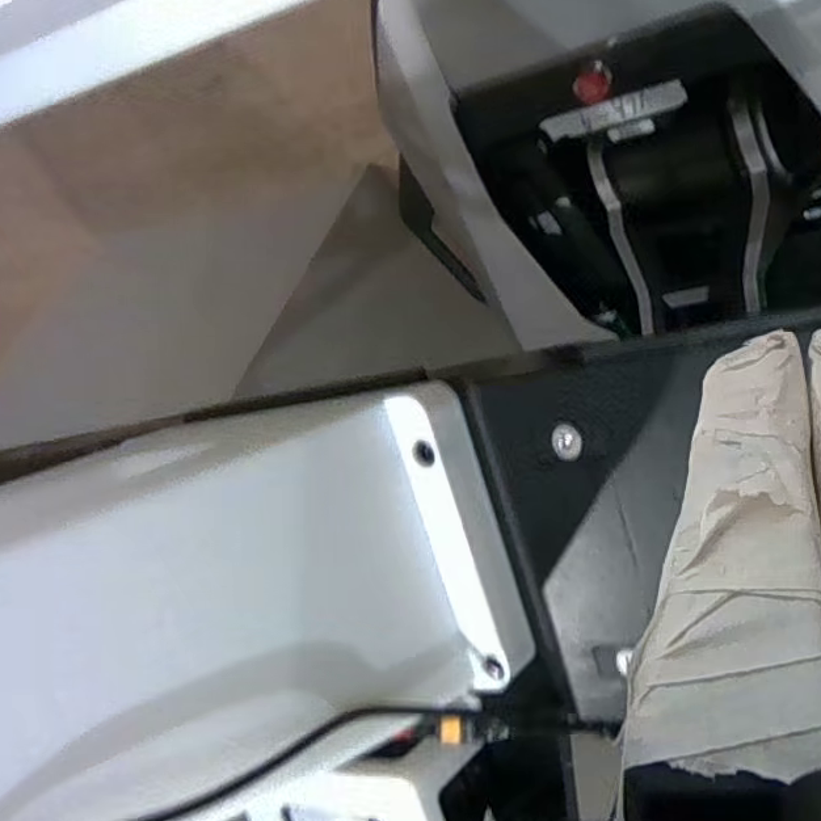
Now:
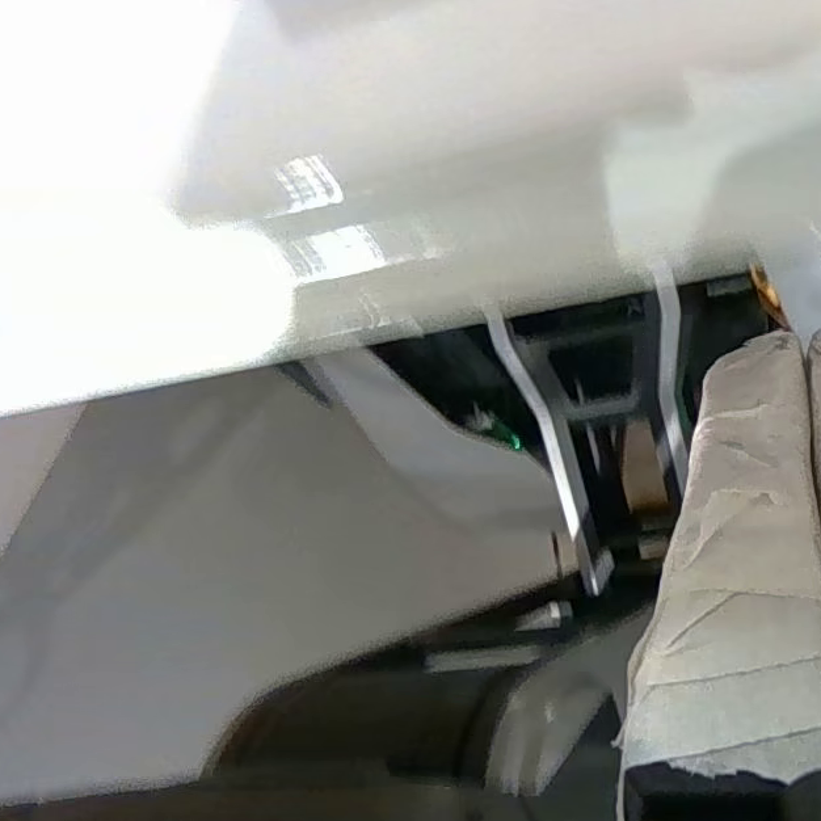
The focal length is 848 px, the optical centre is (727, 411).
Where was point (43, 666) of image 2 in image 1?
hidden
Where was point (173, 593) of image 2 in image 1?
hidden
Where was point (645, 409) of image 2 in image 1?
[745, 300]
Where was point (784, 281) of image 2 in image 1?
out of view
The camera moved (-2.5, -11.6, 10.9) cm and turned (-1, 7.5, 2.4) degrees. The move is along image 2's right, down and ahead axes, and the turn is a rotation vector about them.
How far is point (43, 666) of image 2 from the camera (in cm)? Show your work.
Match in image 1: hidden, so can't triangulate
Estimated depth ≈ 74.2 cm
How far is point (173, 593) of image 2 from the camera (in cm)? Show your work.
Match in image 1: hidden, so can't triangulate
Estimated depth ≈ 84.7 cm
